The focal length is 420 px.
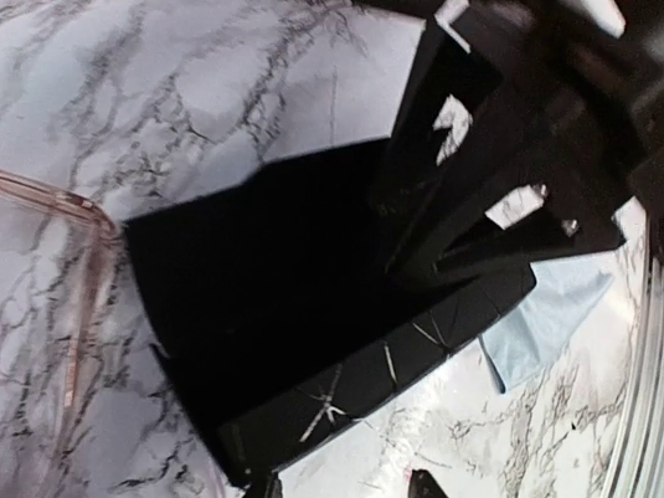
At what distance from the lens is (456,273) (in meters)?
0.137

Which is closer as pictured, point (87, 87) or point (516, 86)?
point (516, 86)

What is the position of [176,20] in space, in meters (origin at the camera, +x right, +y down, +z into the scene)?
(-0.100, -0.148, 0.232)

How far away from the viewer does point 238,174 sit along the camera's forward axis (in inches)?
8.00

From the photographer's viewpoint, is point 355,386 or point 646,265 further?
point 646,265

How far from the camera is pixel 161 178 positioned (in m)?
0.189

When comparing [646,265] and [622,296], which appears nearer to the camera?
[622,296]

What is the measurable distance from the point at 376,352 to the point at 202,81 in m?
0.177

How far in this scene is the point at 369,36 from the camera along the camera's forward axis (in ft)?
0.914

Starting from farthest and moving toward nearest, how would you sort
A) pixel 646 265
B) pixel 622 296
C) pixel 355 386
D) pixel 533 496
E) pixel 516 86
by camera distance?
pixel 646 265 > pixel 622 296 > pixel 533 496 > pixel 355 386 > pixel 516 86

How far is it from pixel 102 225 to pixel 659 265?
0.433 m

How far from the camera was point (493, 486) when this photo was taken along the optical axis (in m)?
0.181

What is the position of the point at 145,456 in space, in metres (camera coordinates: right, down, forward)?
(-0.075, 0.082, 0.142)

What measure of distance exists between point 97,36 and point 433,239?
0.234 meters

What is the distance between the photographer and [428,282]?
14.0cm

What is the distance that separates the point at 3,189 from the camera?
16.1cm

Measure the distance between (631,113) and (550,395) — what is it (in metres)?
0.196

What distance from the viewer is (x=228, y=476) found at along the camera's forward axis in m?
0.105

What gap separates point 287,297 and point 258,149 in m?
0.083

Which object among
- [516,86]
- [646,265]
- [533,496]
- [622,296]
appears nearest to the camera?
[516,86]

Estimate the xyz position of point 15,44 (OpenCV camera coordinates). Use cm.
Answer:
(-19.7, -13.0, 18.9)

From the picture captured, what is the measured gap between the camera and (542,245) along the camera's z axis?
0.123 meters

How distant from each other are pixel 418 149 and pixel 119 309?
0.138 metres
